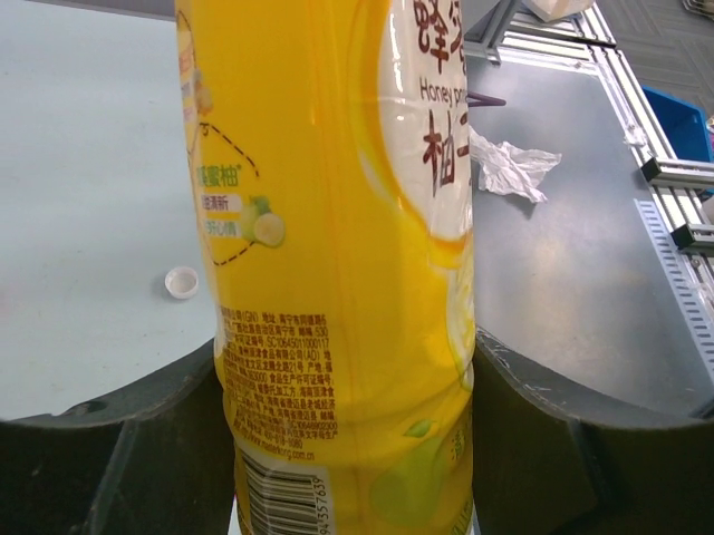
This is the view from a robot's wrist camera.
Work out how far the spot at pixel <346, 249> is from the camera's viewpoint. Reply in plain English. In camera coordinates, the spot at pixel <346, 249> has a depth of 7.2 centimeters.
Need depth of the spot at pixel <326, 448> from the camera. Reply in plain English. The distance between the lens and the spot at pixel <326, 448> is 8.2 centimeters.
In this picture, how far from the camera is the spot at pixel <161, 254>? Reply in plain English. The distance between the lens and the spot at pixel <161, 254> is 45.3 centimeters.
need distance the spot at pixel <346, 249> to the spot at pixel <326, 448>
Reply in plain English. distance from the spot at pixel <346, 249> to the spot at pixel <326, 448> is roughly 3.9 centimeters
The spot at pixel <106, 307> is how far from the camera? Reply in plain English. The spot at pixel <106, 307> has a depth from the camera of 41.6 centimeters.
